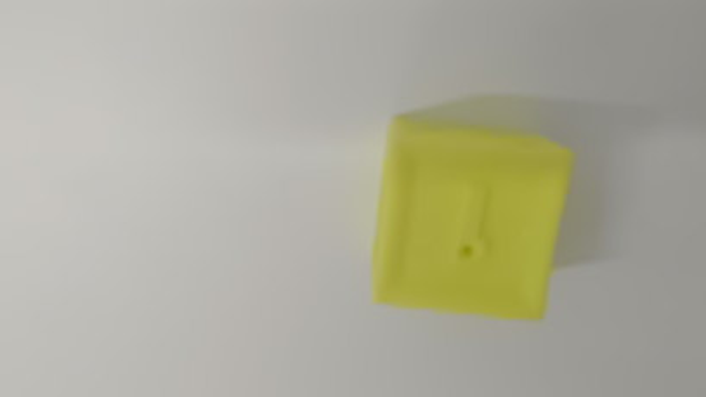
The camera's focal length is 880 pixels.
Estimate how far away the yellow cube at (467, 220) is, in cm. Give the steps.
Real span ≈ 5.5 cm
Edges: (380, 206), (555, 234)
Span in the image = √((555 − 380)² + (234 − 206)²) = 177 px
Distance from the camera = focal length × real span ÷ span in the image = 880 × 5.5 ÷ 177 = 27.3 cm
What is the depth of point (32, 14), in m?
0.301
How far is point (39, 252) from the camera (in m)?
0.323
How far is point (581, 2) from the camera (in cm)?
30.2
